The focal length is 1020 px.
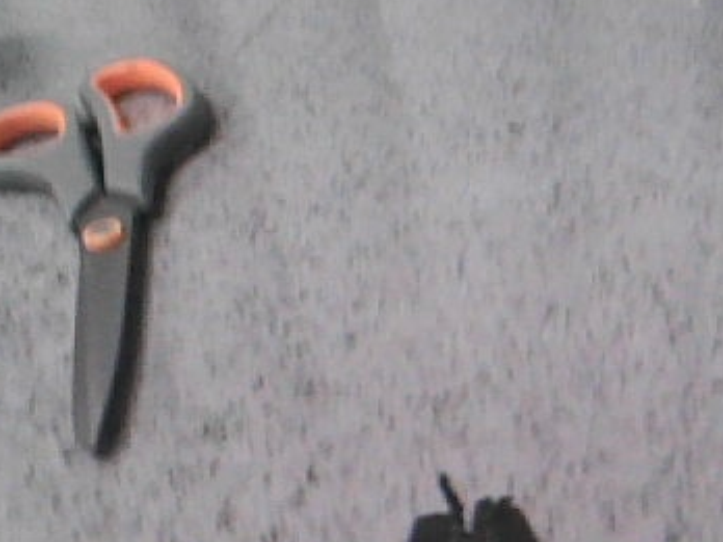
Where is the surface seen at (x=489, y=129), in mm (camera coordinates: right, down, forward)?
(40, -44, 318)

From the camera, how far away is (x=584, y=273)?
0.245m

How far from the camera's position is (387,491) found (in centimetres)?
20.2

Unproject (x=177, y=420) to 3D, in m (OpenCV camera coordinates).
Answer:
(-0.041, 0.034, 0.233)

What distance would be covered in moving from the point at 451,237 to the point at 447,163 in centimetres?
4.2

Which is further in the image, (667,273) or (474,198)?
(474,198)

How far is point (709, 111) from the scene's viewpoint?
0.297m

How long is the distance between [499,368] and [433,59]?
0.177m

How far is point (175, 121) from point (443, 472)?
7.16 inches

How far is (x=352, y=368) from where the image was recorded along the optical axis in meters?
0.235

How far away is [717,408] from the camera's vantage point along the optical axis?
0.654 feet

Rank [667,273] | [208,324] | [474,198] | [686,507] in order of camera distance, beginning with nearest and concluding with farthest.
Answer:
[686,507] < [667,273] < [208,324] < [474,198]

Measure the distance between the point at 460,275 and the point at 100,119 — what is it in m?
0.159

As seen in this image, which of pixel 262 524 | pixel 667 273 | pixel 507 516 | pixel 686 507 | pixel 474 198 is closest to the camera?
pixel 507 516

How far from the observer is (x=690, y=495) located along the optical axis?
18.4 cm

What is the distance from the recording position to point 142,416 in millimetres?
238

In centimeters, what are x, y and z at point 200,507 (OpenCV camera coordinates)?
(-3.2, 4.8, 21.0)

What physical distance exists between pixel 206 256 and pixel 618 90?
5.45 inches

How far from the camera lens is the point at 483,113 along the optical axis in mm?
328

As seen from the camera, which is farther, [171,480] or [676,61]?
[676,61]

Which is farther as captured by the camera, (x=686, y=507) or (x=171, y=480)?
(x=171, y=480)

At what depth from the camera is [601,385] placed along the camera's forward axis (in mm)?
212

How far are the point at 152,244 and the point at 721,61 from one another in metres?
0.186
